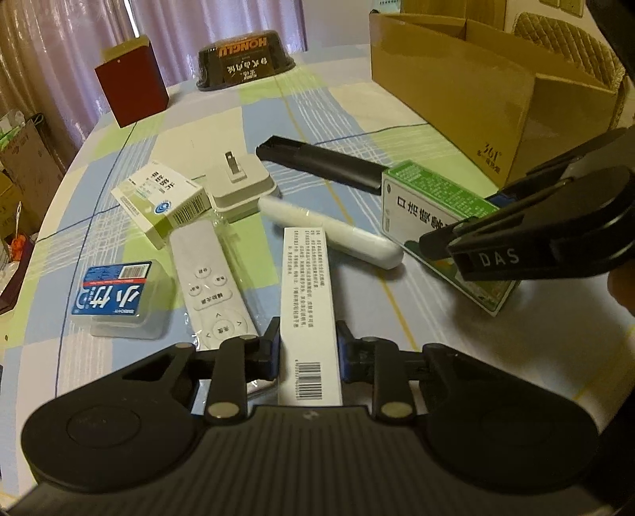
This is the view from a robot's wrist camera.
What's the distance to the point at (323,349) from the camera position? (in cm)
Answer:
12.3 cm
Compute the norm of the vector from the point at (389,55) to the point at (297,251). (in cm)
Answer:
37.6 cm
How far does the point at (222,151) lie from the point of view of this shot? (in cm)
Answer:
34.5 cm
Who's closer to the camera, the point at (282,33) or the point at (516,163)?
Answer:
the point at (516,163)
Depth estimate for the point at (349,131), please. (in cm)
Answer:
34.2 cm
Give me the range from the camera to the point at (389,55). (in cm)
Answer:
36.3 cm
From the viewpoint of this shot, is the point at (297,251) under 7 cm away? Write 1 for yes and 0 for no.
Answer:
0
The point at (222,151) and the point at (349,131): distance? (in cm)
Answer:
16.0 cm
